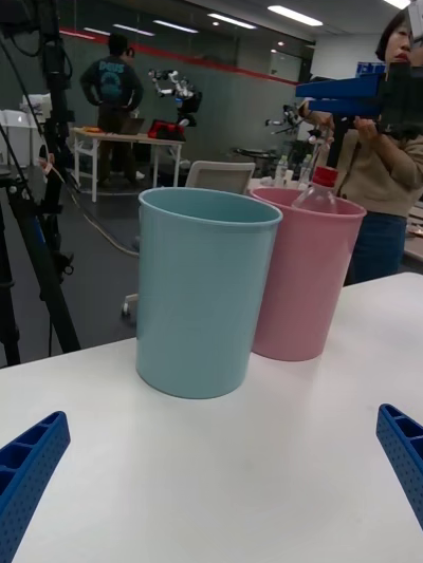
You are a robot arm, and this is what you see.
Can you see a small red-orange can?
No.

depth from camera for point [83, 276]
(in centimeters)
Around 276.6 cm.

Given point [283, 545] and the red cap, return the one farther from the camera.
The red cap.

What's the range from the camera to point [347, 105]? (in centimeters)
Around 45.5 cm.

